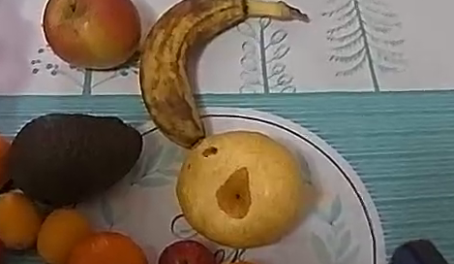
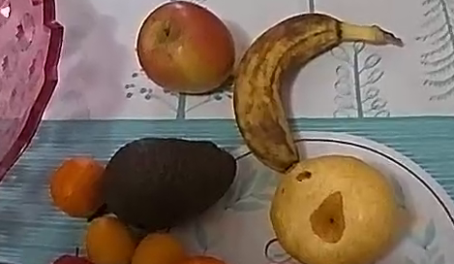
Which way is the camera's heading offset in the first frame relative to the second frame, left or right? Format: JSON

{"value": "right"}

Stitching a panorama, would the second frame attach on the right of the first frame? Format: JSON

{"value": "no"}

